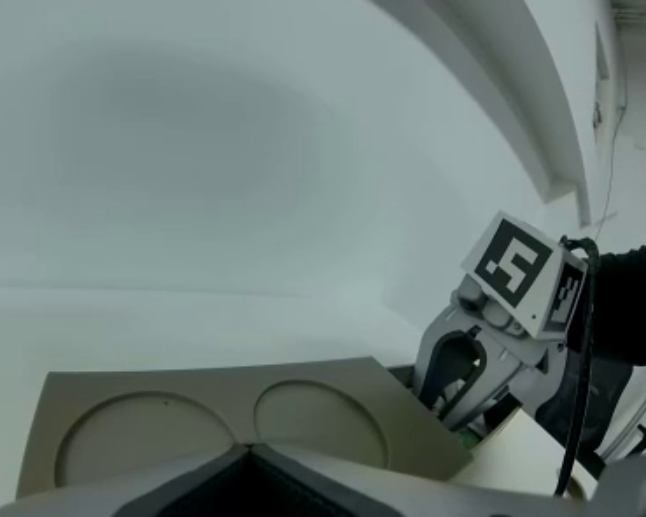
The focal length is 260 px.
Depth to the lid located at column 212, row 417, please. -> Close to 10.8 centimetres.
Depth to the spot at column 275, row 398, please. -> Close to 14.0 centimetres.
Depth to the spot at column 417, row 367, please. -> Close to 27.3 centimetres.
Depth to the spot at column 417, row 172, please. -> Close to 58.8 centimetres.
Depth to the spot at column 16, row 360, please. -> Close to 12.4 centimetres.
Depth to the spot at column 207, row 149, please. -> Close to 34.0 centimetres.
